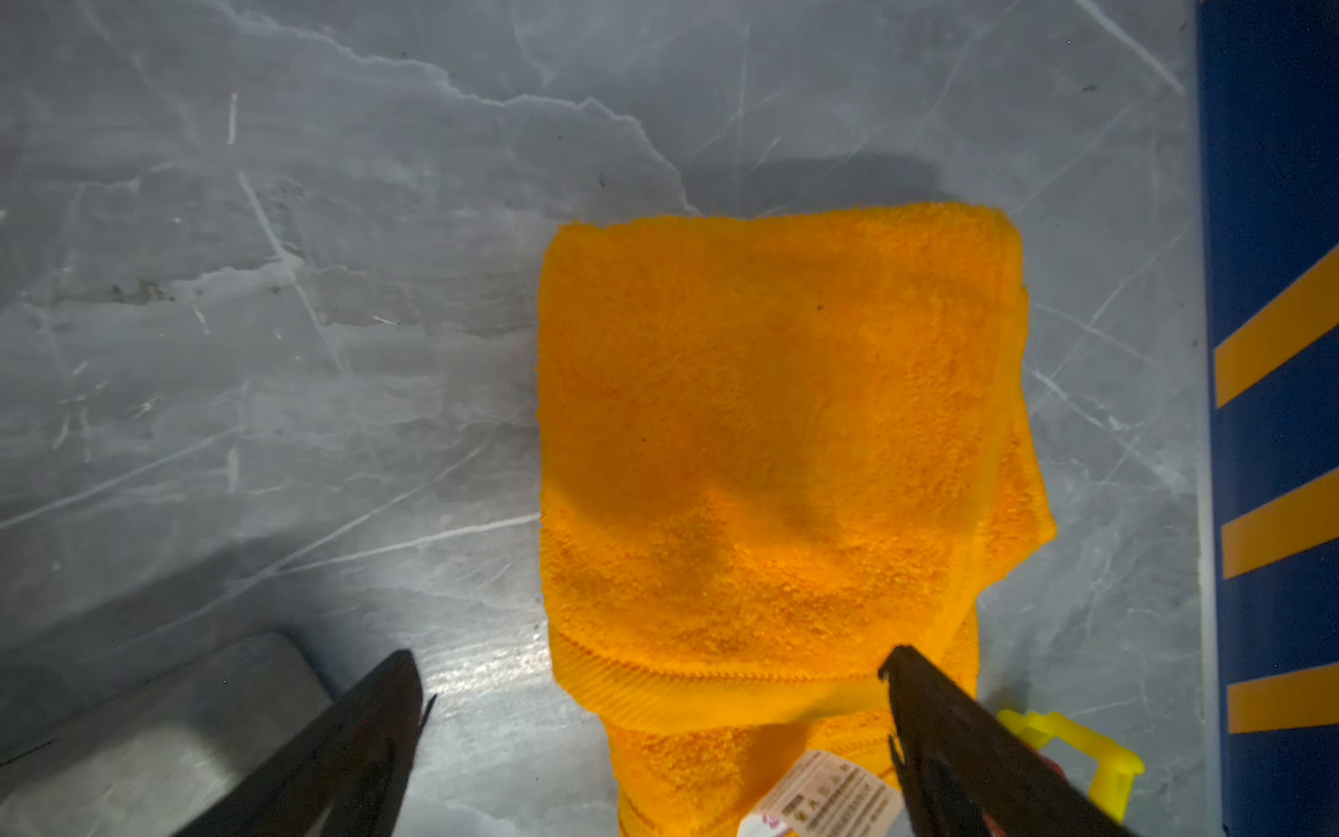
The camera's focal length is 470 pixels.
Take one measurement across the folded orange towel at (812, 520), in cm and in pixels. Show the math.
Physical span ≈ 14.4 cm
Edge pixels: (541, 534), (1048, 509)
Span in pixels = √((1048 − 541)² + (534 − 509)²) = 508 px
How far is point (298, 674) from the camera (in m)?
0.126
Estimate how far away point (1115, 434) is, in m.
0.164
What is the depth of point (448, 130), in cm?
12.3
